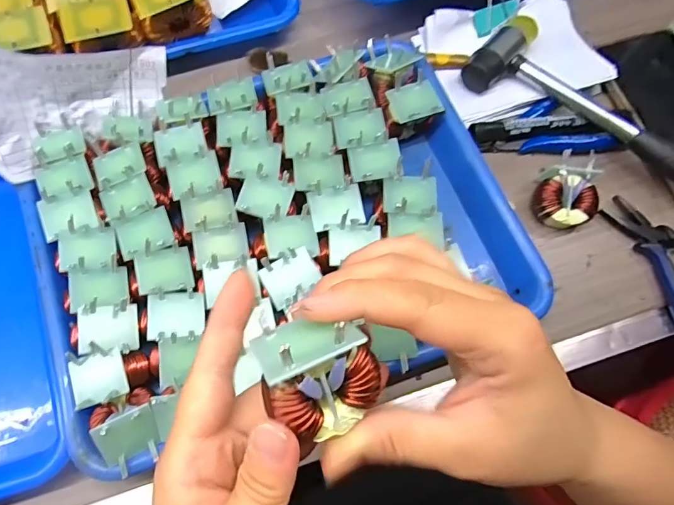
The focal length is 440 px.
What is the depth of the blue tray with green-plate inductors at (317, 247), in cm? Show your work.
Edge pixels: (48, 332), (485, 162)
Actual size: about 32.7 cm
Apparent size = sqrt((485 - 48)^2 + (332 - 162)^2) = 469 px
Distance = focal length * actual size / apparent size = 440 * 32.7 / 469 = 30.7 cm
